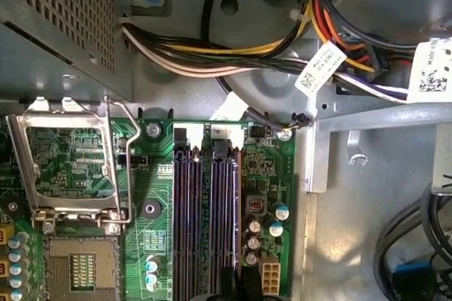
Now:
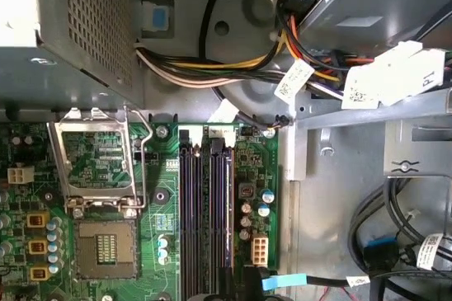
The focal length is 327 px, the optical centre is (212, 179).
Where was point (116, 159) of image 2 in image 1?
[97, 163]
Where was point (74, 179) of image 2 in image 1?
[45, 186]
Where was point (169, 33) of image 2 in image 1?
[165, 10]
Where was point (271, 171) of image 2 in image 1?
[286, 182]
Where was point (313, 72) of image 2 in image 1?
[345, 59]
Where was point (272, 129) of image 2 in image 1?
[288, 130]
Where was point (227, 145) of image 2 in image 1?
[233, 148]
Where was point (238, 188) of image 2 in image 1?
[246, 201]
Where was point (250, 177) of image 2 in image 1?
[260, 188]
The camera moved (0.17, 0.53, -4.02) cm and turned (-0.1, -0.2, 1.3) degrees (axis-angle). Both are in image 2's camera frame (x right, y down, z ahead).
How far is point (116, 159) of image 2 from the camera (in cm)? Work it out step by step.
Same point in image 1: (97, 163)
Lens distortion: small
Corrected for the turn = (97, 163) rotated by (0.1, 0.2, -1.3) degrees = (98, 165)
Shift in x = 98 - 116 = -18 px
Pixels from centre = 98 - 212 = -114 px
Depth = (focal length * move right - pixels from centre * move ahead) / shift = (327 * 0.17 - (-114) * (-4.02)) / (-18) = (55.59 - 458.28) / (-18) = -402.69 / (-18) = 22.4 cm
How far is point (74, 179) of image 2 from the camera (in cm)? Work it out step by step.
Same point in image 1: (45, 186)
Lens distortion: small
Corrected for the turn = (45, 186) rotated by (0.1, 0.2, -1.3) degrees = (47, 189)
Shift in x = 47 - 74 = -27 px
Pixels from centre = 47 - 212 = -165 px
Depth = (focal length * move right - pixels from centre * move ahead) / shift = (327 * 0.17 - (-165) * (-4.02)) / (-27) = (55.59 - 663.3) / (-27) = -607.71 / (-27) = 22.5 cm
